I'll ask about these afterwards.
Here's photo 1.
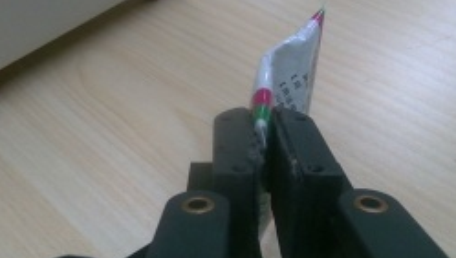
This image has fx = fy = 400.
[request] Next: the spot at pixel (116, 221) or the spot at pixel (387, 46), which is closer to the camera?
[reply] spot at pixel (116, 221)
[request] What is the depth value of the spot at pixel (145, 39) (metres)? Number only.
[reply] 0.226
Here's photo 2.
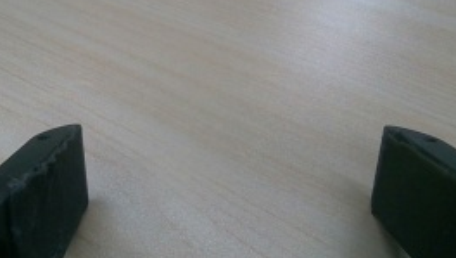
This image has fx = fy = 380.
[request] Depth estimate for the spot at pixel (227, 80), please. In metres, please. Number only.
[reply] 0.135
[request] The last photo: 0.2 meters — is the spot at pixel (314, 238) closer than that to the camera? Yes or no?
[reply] yes
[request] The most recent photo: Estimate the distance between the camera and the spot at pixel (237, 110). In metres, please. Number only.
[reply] 0.127
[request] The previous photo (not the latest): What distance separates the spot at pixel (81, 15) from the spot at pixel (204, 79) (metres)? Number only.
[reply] 0.070
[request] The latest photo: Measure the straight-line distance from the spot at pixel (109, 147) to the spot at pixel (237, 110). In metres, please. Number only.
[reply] 0.044
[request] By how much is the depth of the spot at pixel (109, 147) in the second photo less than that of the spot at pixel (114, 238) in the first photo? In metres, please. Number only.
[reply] 0.033
